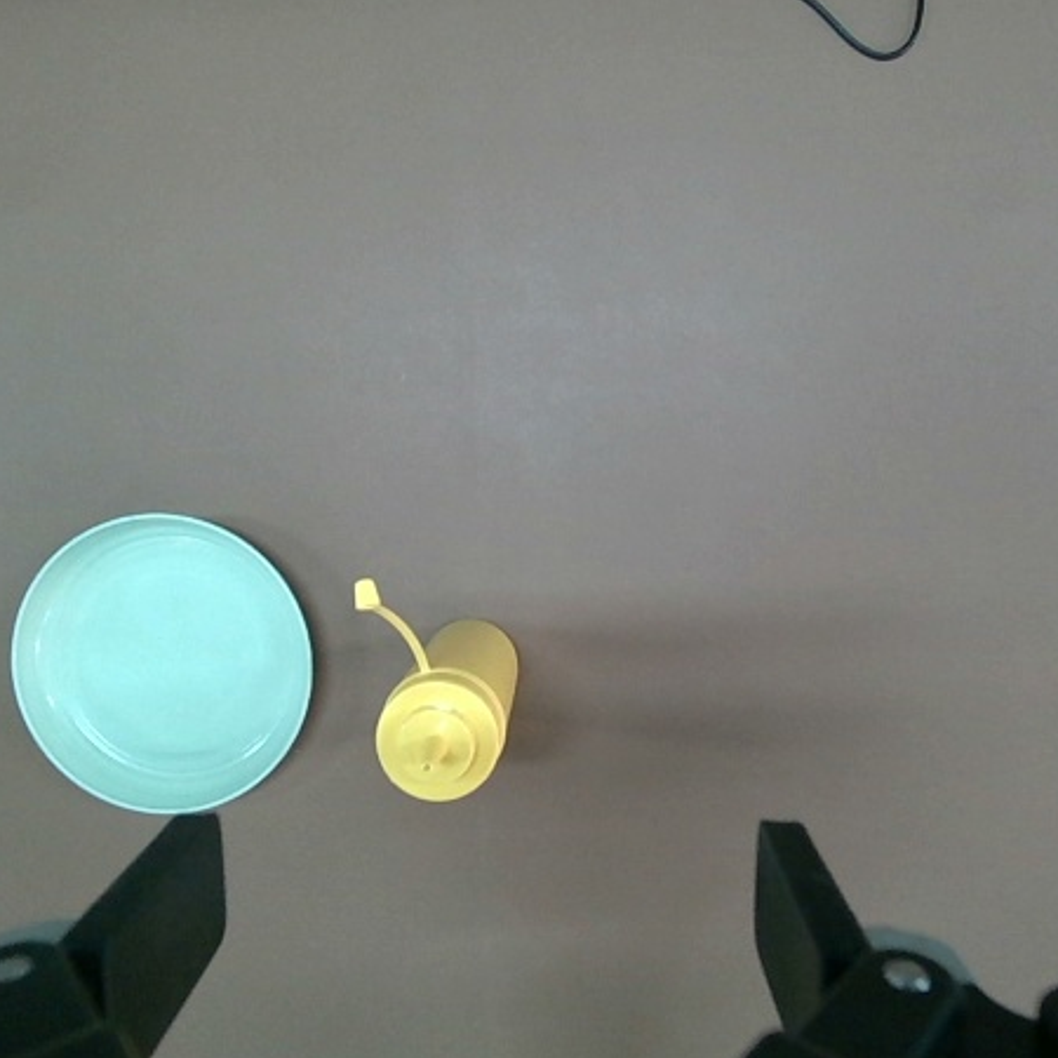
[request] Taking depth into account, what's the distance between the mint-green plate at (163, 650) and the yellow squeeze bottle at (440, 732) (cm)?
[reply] The segment joining the mint-green plate at (163, 650) and the yellow squeeze bottle at (440, 732) has a length of 26.6cm.
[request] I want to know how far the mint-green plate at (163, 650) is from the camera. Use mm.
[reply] Looking through the camera, the mint-green plate at (163, 650) is about 606mm away.
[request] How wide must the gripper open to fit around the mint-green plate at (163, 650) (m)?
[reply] The width of the mint-green plate at (163, 650) is 0.196m.
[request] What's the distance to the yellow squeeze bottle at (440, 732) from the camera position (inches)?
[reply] The estimated depth of the yellow squeeze bottle at (440, 732) from the camera is 17.3in.
